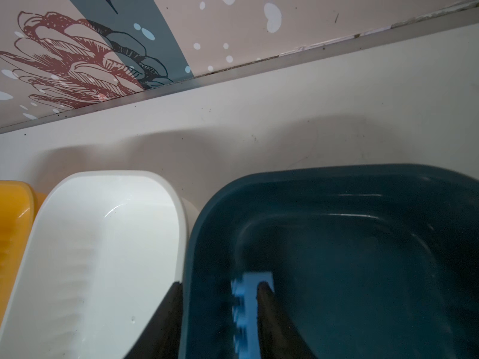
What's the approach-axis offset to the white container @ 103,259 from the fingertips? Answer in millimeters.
100 mm

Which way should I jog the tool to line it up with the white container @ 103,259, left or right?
left

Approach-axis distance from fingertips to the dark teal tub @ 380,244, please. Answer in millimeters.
45 mm

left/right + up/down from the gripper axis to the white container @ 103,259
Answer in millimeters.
126 mm to the left / 90 mm down

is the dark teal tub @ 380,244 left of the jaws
nope

